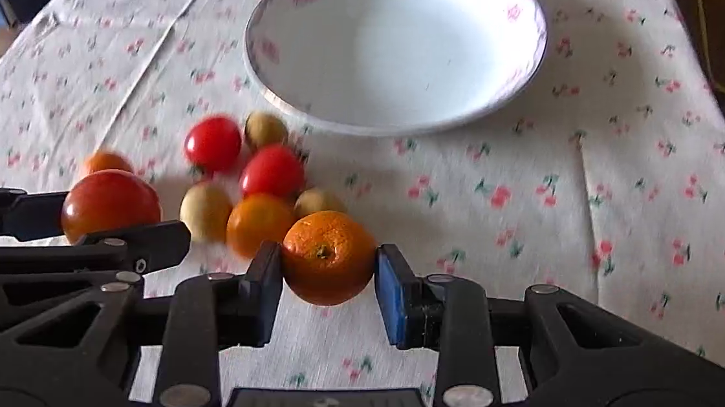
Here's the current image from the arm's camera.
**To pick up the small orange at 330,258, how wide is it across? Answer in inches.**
1.1 in

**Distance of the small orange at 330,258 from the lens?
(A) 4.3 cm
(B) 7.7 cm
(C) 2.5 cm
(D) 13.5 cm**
D

